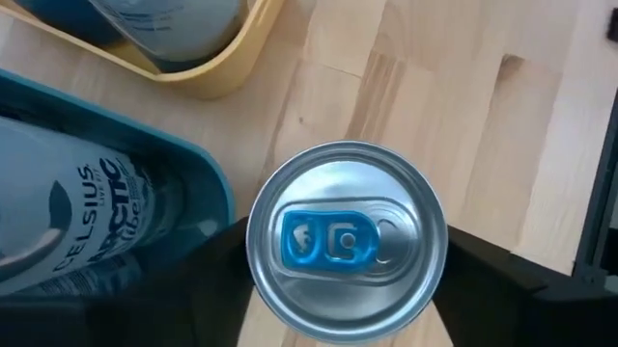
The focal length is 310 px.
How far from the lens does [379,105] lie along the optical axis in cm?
22.1

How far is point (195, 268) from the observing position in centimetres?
6.7

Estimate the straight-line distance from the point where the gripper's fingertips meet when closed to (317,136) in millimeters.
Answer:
117

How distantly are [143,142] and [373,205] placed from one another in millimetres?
121

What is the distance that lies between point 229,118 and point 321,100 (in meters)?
0.06

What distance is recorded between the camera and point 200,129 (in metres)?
0.21

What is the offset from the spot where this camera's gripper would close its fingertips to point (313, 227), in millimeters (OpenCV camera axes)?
(-10, -6, -29)

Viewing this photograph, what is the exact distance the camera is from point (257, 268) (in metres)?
0.08

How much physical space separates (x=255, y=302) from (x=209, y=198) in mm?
76

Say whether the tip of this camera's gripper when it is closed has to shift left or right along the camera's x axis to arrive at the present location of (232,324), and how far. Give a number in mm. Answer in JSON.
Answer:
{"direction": "left", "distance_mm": 31}

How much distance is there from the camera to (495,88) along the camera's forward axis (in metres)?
0.23

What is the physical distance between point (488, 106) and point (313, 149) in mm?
194

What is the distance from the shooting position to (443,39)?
0.23m

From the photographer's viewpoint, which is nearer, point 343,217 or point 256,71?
point 343,217

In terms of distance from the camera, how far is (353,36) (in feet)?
0.73

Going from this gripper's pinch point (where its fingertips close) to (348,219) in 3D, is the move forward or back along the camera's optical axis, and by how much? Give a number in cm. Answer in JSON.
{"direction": "back", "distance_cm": 2.9}

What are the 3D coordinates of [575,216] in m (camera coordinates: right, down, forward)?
(0.193, 0.029, 0.225)

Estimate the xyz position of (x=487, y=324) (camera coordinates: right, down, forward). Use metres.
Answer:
(0.039, 0.033, 0.069)

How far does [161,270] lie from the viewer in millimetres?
67

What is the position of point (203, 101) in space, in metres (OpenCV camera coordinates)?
(-0.074, -0.051, 0.214)

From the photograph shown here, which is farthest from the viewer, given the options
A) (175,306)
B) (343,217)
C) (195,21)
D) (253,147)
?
(253,147)

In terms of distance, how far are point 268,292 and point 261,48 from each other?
0.18 m

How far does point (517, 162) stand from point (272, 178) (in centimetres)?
21.2

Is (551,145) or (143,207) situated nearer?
(143,207)

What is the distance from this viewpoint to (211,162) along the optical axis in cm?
13.1

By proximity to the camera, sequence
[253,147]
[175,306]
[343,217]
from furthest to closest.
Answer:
[253,147], [343,217], [175,306]

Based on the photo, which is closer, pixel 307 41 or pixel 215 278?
pixel 215 278
